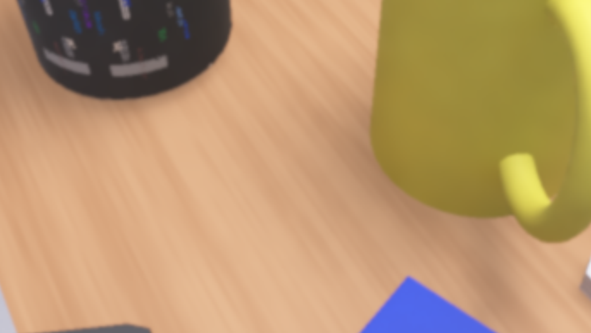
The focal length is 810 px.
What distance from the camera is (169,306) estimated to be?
23.2 cm

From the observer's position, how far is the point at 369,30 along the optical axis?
0.303 metres

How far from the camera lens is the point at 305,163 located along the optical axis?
0.264m

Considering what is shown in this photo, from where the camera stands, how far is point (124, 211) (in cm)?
25.3

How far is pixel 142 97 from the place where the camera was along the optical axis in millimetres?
276

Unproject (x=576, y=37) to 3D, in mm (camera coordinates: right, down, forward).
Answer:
(58, -27, 172)

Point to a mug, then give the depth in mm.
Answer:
[497, 31], 193 mm

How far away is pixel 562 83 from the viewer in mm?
206

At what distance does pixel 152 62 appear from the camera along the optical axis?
0.266m

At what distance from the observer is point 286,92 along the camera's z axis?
284mm
